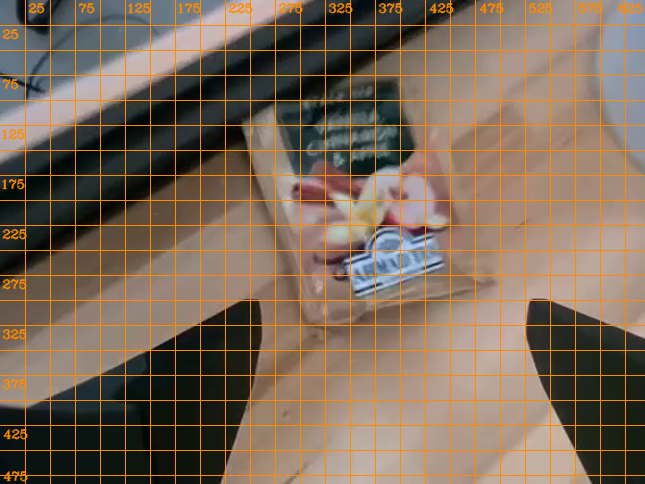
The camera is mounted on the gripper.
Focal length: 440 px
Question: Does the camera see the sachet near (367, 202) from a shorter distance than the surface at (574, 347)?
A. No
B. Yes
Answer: A.

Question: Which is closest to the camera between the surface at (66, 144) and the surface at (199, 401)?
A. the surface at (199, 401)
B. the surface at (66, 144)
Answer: A.

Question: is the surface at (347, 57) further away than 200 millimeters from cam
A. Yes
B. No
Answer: B.

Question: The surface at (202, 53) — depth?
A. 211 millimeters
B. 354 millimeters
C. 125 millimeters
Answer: C.

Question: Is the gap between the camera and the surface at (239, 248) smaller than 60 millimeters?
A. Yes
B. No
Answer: B.

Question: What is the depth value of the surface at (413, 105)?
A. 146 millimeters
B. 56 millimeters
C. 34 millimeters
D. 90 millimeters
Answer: A.

